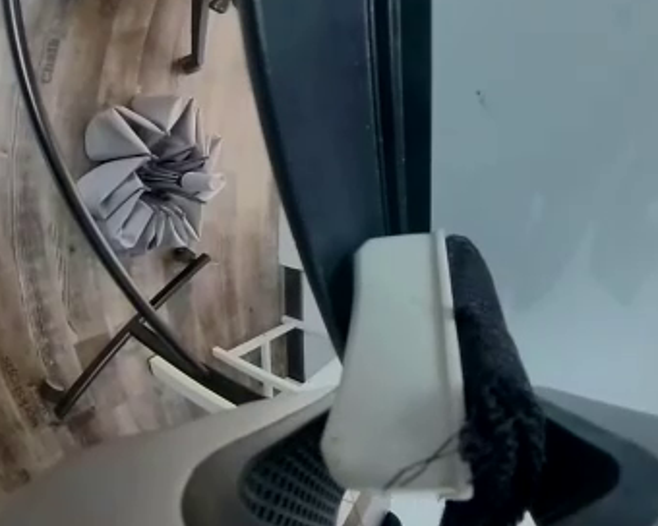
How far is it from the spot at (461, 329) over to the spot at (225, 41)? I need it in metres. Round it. ~1.15 m
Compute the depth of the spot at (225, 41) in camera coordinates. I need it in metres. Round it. ~0.85 m
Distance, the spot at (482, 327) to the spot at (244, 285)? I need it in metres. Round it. ~1.20 m
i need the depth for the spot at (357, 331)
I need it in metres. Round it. ~0.09 m
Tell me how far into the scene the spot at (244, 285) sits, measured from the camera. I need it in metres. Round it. ~1.21 m
